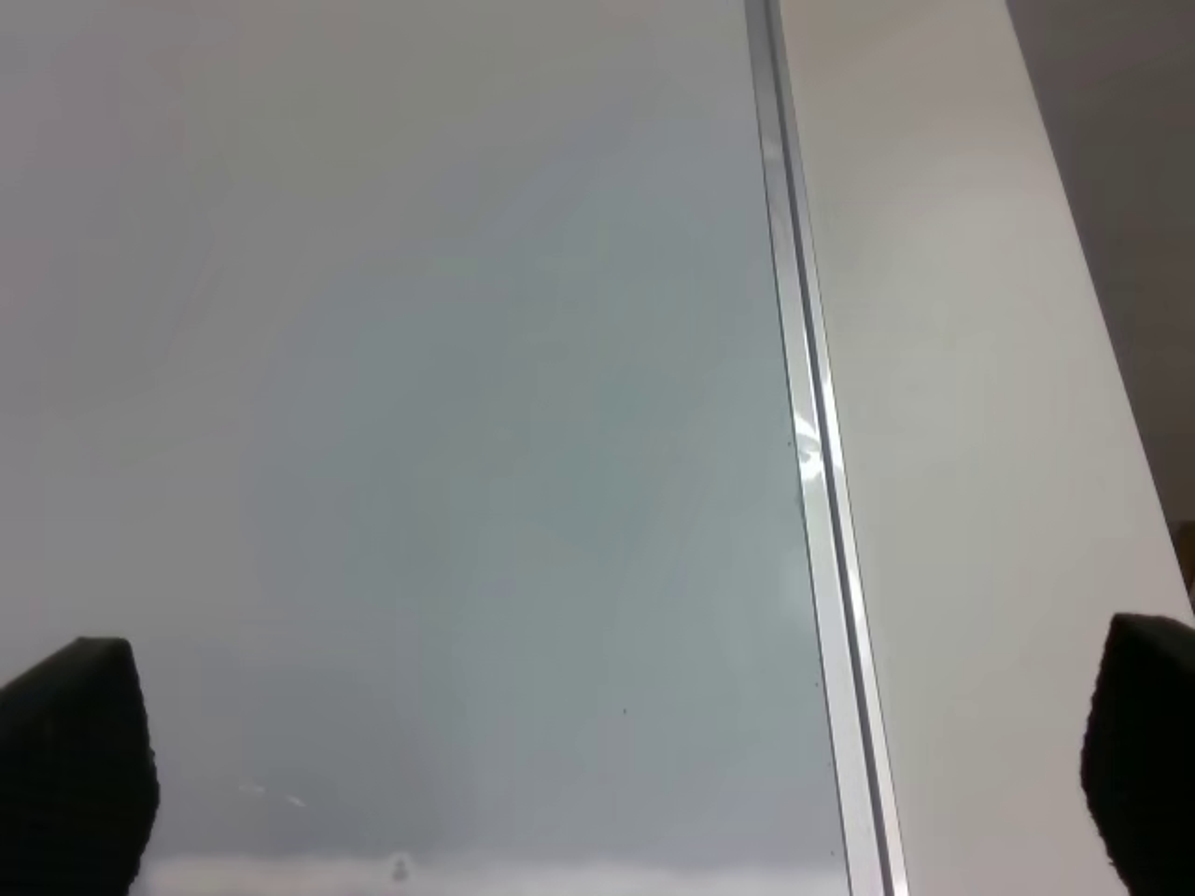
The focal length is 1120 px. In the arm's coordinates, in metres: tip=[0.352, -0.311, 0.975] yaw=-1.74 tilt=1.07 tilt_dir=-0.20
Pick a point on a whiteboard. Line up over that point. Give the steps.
Whiteboard: at (396, 419)
Going straight down, the gripper lands: below the picture
Offset right in the picture ≈ -0.067 m
Offset up in the picture ≈ 0.230 m
Picture right, in the arm's axes = (cos(yaw), sin(yaw)) = (cos(-1.74), sin(-1.74)) = (-0.168, -0.986)
Picture up, in the arm's axes = (-sin(yaw), cos(yaw)) = (0.986, -0.168)
Move = offset right × picture right + offset up × picture up = -0.067 × (-0.168, -0.986) + 0.230 × (0.986, -0.168) = (0.238, 0.027) m
Goal = tip + move = (0.352, -0.311) + (0.238, 0.027) = (0.590, -0.284) m
Length of the move = √(0.238² + 0.027²) = 0.240 m
Already lined up (within 0.02 m)? 0.240 ≥ 0.02, so no
